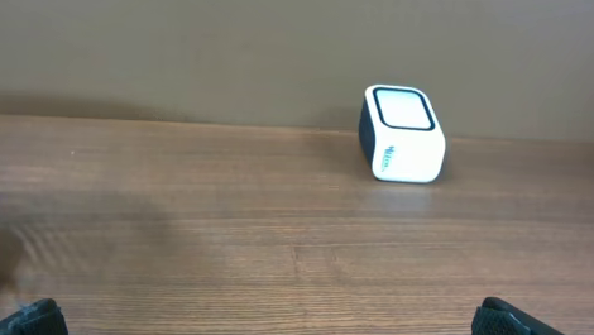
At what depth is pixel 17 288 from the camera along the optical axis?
0.301 metres

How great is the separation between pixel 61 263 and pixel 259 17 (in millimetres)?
390

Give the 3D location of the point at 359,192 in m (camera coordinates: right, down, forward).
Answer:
(0.074, 0.030, 0.495)

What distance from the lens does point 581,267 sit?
420 mm

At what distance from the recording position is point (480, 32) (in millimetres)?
609

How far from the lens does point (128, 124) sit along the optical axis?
58.1cm

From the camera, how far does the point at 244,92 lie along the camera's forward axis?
60.4cm

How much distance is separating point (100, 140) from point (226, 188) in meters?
0.200

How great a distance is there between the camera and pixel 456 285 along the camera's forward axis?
37.3 cm

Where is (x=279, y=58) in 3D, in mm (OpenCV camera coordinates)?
(-25, -155, 587)

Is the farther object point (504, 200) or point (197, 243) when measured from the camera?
point (504, 200)

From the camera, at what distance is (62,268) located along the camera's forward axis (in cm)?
32.6

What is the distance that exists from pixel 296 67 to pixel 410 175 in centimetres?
22.2

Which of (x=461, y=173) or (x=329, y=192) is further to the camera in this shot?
(x=461, y=173)

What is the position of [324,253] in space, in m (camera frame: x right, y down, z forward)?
(0.025, 0.081, 0.388)

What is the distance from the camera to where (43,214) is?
0.384 metres

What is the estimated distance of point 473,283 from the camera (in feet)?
1.240

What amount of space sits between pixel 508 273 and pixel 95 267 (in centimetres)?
37.5

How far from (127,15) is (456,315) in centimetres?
51.4

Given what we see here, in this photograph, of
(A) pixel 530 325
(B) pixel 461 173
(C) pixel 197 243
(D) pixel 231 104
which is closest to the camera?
(A) pixel 530 325

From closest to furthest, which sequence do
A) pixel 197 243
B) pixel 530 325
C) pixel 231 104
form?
1. pixel 530 325
2. pixel 197 243
3. pixel 231 104

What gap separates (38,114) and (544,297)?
658mm

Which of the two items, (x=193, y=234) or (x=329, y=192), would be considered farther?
(x=329, y=192)
